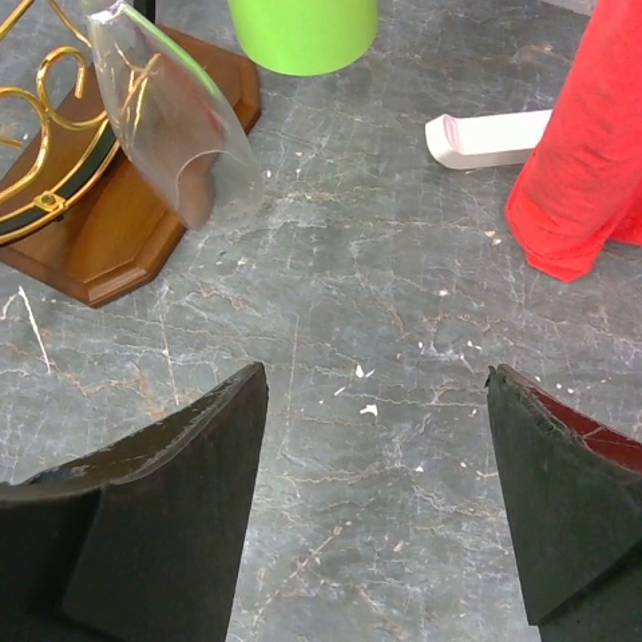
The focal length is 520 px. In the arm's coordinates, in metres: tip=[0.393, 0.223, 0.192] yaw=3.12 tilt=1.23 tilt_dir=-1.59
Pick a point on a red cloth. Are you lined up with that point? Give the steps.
Red cloth: at (637, 134)
Where the gripper would land if it went straight down: (383, 448)
Gap right in the picture ~ 0.102 m
Gap up in the picture ~ 0.103 m
Picture right, in the arm's axes = (cos(yaw), sin(yaw)) = (cos(3.12), sin(3.12)) = (-1.000, 0.022)
Picture up, in the arm's axes = (-sin(yaw), cos(yaw)) = (-0.022, -1.000)
Move = gap right * picture right + gap up * picture up = 0.102 * (-1.000, 0.022) + 0.103 * (-0.022, -1.000) = (-0.104, -0.101) m
Target = tip + move = (0.393, 0.223) + (-0.104, -0.101) = (0.289, 0.122) m
Distance to move = sqrt((-0.104)**2 + (-0.101)**2) = 0.145 m
Lined up (within 0.02 m)? 0.145 >= 0.02, so no
